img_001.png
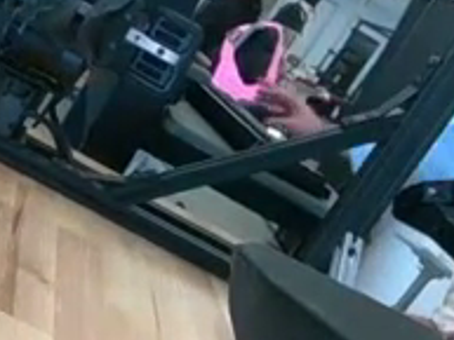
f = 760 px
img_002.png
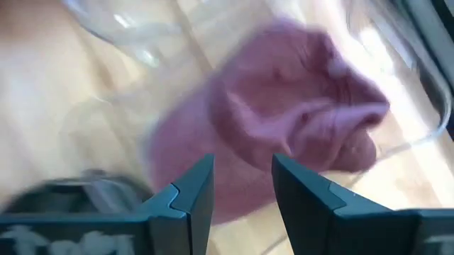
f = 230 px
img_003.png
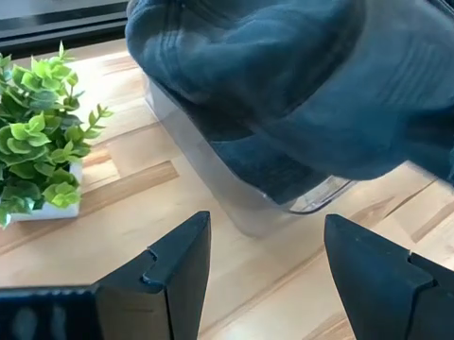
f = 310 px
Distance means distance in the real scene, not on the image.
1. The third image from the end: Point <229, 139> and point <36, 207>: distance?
0.284 m.
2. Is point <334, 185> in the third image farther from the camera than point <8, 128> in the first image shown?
No.
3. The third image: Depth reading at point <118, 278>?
0.061 m.
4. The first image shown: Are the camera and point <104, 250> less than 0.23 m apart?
No.
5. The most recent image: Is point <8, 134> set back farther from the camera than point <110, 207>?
No.
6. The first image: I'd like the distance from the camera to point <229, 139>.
0.774 m.
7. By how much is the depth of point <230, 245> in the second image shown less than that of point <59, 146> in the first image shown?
0.376 m.
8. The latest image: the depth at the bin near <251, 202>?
0.332 m.
